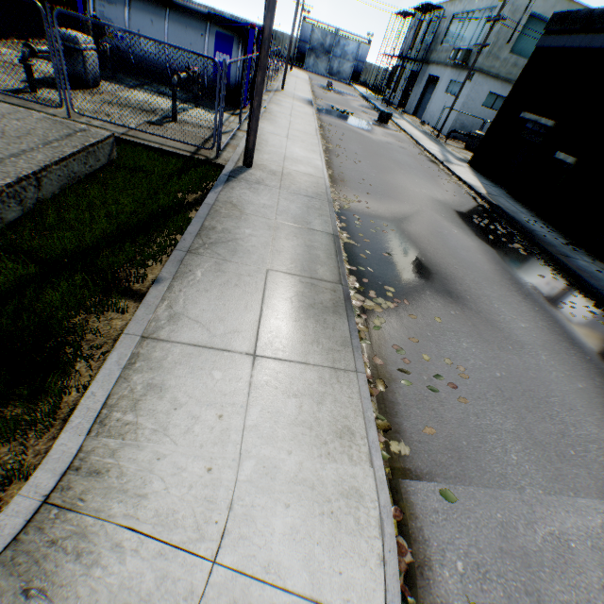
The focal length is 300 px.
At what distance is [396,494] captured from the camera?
3.13 metres

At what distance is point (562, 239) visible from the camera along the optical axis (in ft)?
38.0

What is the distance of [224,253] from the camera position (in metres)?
5.16

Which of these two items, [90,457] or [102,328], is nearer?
[90,457]

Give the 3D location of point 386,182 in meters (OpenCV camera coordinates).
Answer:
(3.31, -4.69, 11.85)

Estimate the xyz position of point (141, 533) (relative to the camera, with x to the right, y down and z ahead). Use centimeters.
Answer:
(-119, 172, 224)

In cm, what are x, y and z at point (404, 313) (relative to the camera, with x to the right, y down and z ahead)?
(188, 22, 556)

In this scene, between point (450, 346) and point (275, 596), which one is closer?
point (275, 596)

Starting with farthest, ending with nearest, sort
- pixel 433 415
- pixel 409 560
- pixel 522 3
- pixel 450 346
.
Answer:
pixel 522 3 > pixel 450 346 > pixel 433 415 > pixel 409 560

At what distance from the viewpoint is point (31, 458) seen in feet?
8.37

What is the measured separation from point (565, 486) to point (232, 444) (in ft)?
13.5

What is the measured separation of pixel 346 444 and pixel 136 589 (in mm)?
2005

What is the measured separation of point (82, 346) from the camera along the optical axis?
3.37 m

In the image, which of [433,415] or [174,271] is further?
[174,271]

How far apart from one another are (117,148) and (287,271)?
5.52m

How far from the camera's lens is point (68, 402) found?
295cm

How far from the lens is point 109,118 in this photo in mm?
7855

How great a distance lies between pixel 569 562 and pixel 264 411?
11.3 feet

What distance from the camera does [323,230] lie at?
6789mm

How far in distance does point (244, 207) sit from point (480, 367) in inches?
218

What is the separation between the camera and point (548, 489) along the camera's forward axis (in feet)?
11.9

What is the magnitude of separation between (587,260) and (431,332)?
30.5ft

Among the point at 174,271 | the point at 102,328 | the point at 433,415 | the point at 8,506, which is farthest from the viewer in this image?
the point at 174,271
